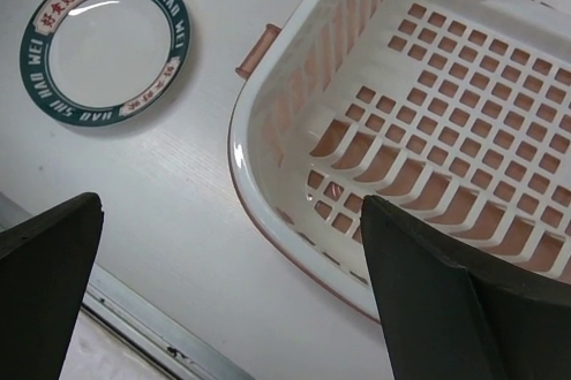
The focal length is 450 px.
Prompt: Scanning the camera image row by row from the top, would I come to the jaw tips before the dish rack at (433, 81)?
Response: No.

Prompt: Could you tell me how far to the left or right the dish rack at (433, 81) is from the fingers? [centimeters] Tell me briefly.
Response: 18.8 centimeters right, approximately.

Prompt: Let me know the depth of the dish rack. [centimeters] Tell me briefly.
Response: 44.6 centimeters from the camera.

